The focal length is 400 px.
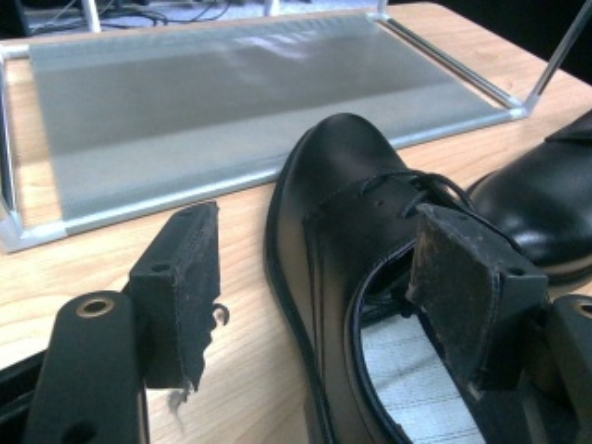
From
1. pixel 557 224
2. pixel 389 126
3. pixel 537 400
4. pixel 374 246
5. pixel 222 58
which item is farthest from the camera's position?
pixel 222 58

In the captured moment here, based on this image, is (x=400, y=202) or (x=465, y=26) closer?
(x=400, y=202)

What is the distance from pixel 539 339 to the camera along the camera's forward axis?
0.070 m

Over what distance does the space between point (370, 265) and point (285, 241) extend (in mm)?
86

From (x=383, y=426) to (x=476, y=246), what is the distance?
2.44 inches

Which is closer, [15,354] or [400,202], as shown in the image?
[400,202]

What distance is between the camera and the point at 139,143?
0.323 metres

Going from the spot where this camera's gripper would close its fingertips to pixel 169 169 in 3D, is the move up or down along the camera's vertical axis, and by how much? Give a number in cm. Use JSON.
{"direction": "up", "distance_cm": 4.8}

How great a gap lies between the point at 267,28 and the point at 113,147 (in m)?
0.284

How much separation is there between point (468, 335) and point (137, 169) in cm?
27.6

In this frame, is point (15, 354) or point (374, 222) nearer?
point (374, 222)

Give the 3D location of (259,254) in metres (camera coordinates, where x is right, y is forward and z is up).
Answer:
(-0.024, 0.265, -0.021)

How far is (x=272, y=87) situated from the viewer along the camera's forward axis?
40.8cm

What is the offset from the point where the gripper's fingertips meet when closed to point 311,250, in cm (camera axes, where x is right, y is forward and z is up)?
(0.2, 8.1, -0.6)

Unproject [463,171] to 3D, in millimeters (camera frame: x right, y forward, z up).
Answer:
(146, 356, 45)

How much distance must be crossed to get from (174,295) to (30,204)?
25.3 centimetres

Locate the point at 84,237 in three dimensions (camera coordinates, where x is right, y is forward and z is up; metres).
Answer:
(-0.138, 0.255, -0.010)

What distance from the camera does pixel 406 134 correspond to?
1.239 feet

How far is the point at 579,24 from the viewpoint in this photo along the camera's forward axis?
14.29 inches

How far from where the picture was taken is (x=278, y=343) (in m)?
0.224

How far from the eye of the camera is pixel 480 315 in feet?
0.257

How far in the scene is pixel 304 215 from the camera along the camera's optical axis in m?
0.215

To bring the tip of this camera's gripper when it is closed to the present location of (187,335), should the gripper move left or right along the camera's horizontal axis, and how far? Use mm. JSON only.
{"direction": "left", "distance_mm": 27}

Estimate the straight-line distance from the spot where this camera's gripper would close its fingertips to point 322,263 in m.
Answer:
0.067

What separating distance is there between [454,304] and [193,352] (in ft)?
0.184

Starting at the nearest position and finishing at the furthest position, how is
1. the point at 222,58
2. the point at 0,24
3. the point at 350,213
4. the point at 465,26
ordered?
the point at 350,213
the point at 222,58
the point at 465,26
the point at 0,24

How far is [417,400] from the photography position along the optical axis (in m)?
0.187
